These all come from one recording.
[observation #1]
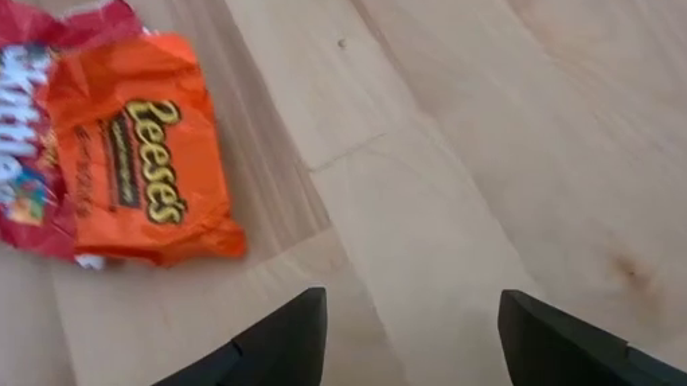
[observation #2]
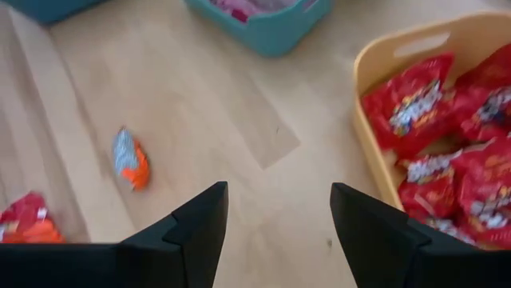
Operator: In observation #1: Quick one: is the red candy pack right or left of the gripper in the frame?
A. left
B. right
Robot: A
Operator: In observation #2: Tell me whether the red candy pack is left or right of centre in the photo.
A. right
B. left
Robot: A
